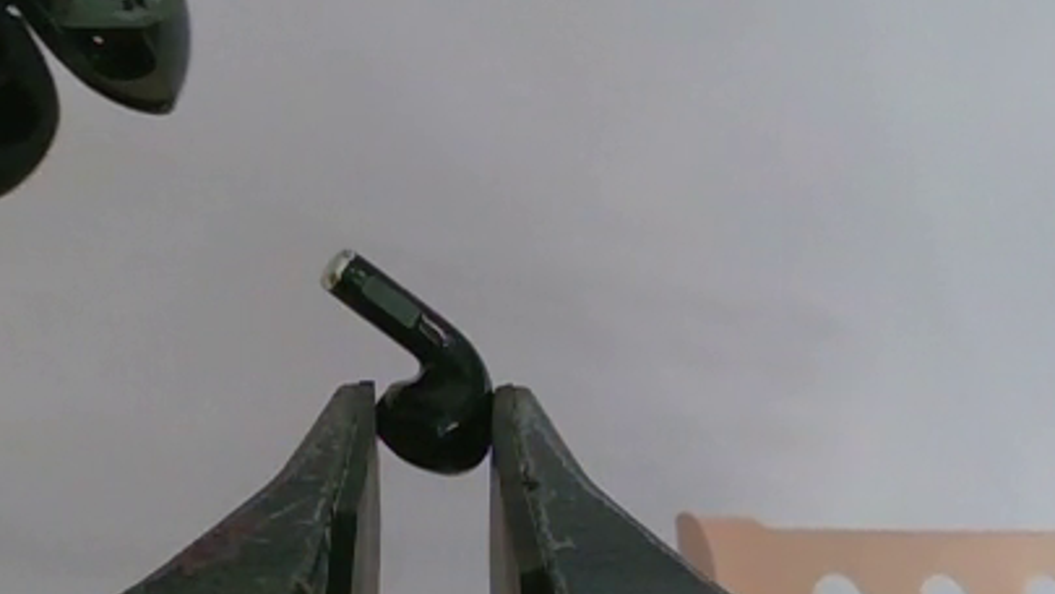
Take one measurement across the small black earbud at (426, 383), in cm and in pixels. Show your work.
Actual size ≈ 2.7 cm
Opposite edges: (387, 278), (459, 473)
Size in pixels = √((459 − 387)² + (473 − 278)²) = 208 px
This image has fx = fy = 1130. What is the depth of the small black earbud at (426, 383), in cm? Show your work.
Distance = focal length × actual size / size in pixels = 1130 × 2.7 / 208 = 14.7 cm
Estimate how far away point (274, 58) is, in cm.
61.5
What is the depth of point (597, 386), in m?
0.643
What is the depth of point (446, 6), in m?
0.613
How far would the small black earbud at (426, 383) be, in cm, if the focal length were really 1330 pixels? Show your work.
Distance = focal length × actual size / size in pixels = 1330 × 2.7 / 208 = 17.3 cm
